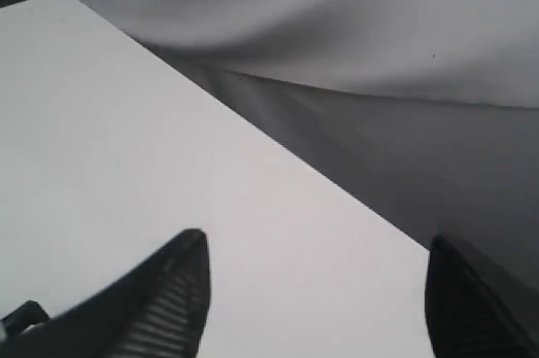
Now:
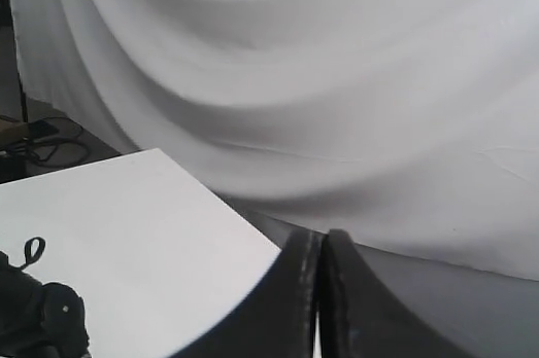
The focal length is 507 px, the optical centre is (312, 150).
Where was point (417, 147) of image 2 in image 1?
out of view
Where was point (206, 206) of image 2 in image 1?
[128, 58]
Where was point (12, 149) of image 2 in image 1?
out of view
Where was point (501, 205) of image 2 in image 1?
[494, 14]
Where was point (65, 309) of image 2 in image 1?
out of view
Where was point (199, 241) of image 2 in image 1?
[117, 100]
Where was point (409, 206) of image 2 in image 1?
[380, 33]
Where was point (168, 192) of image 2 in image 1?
[80, 46]
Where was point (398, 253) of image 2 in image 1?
[371, 94]
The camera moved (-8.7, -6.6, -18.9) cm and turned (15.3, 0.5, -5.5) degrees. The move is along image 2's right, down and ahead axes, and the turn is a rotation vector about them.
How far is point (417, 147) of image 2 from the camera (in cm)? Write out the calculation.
In image 1: out of view, so can't triangulate
Estimated depth ~ 94.1 cm
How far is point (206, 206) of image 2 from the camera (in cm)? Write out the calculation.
In image 1: (128, 58)
Lens distortion: small
With the camera's turn undone = (128, 58) rotated by (-15.3, -0.5, 5.5) degrees = (129, 177)
Disparity in x = 129 - 206 = -77 px
Pixels from centre = 129 - 312 = -183 px
Depth = (focal length * move right - pixels from centre * move ahead) / disparity = (507 * (-8.7) - (-183) * (-18.9)) / (-77) = (-4410.9 - 3458.7) / (-77) = -7869.6 / (-77) = 102.2 cm
